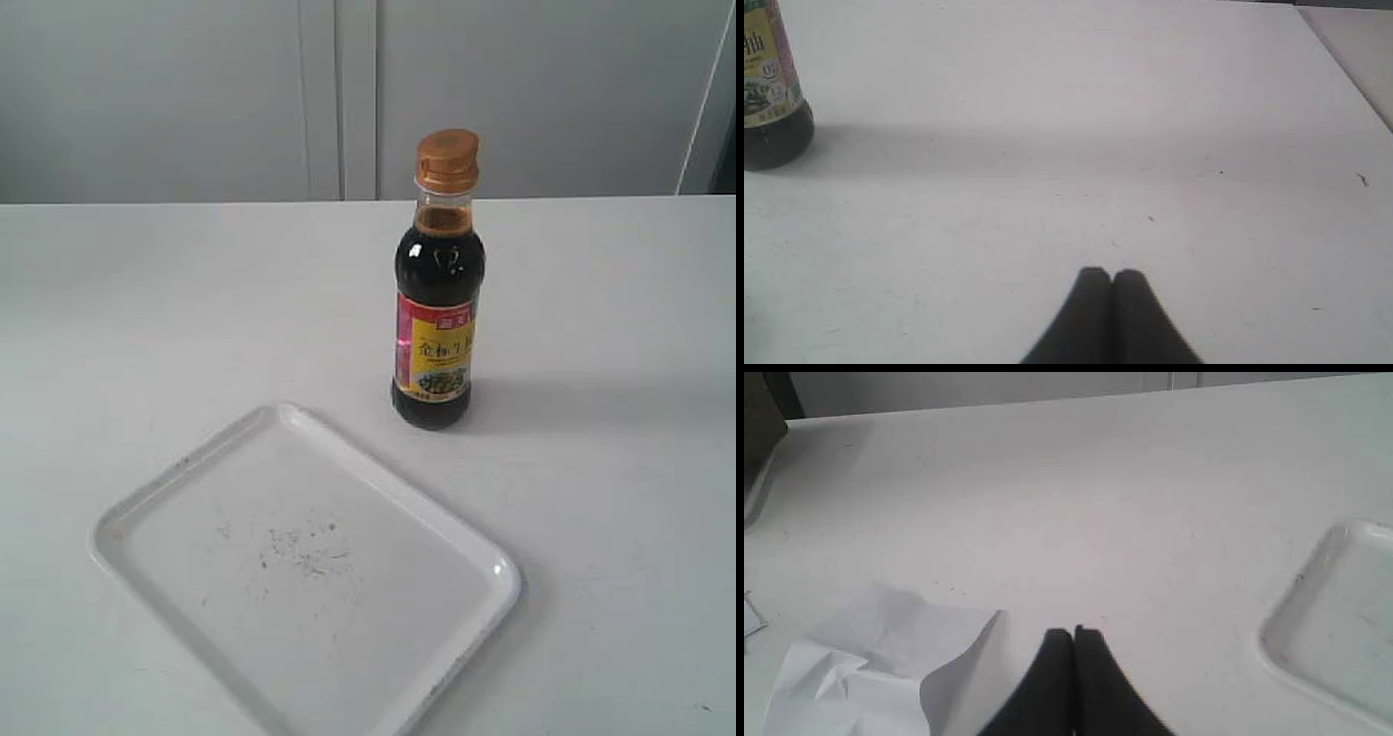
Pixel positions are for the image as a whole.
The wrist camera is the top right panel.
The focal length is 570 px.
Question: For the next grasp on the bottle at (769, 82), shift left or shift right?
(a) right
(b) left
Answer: b

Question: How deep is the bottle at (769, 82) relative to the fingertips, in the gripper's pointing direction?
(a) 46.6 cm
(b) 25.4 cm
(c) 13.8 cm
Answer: b

